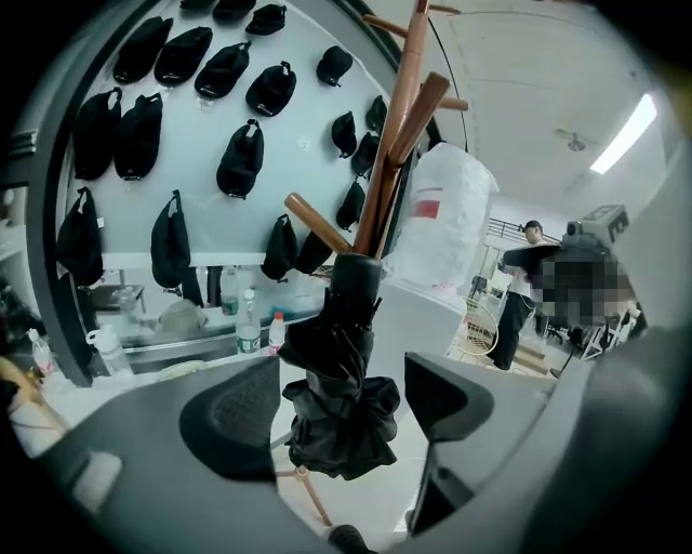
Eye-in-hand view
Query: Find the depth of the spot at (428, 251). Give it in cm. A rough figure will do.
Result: Roughly 47 cm from the viewpoint.
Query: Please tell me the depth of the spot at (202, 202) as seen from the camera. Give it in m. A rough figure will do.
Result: Looks like 0.40 m.
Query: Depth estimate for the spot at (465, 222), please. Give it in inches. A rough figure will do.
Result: About 16 in.
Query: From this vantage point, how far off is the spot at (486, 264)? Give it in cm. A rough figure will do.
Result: Maybe 179 cm.
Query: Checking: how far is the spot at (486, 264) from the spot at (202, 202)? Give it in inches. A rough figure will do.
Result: Just about 106 in.
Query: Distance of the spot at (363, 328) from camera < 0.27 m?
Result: yes
